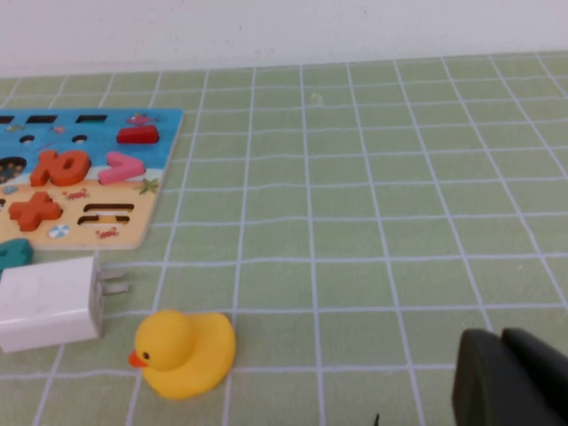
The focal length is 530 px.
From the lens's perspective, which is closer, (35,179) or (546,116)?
(35,179)

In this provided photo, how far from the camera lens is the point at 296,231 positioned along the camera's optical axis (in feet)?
1.290

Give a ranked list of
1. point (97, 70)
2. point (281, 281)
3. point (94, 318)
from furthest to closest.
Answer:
point (97, 70), point (281, 281), point (94, 318)

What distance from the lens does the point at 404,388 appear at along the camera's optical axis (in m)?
0.301

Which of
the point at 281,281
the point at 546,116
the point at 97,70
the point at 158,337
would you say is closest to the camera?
the point at 158,337

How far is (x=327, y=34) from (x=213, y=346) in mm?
391

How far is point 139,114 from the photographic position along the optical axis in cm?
49.6

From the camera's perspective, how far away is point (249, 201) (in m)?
0.417

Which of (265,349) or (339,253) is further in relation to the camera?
(339,253)

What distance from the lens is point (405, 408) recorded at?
0.958 ft

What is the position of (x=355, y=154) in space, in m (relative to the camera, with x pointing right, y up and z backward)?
(0.067, 0.055, -0.461)

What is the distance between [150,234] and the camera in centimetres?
39.0

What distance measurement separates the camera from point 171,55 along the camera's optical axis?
1.881 feet

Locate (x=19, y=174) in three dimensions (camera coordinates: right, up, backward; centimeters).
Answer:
(-20.1, 3.5, -42.1)

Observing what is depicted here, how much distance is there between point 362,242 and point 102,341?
7.29 inches

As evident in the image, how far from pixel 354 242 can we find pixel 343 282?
0.126 ft

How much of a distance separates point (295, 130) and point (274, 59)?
5.23 inches

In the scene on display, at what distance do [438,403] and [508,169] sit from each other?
0.752ft

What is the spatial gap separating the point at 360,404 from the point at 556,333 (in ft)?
0.429

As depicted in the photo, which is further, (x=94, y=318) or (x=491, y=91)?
(x=491, y=91)

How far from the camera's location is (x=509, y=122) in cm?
49.5

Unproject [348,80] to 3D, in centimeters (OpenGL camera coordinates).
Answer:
(7.4, 14.4, -55.5)

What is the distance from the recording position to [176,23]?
0.551m
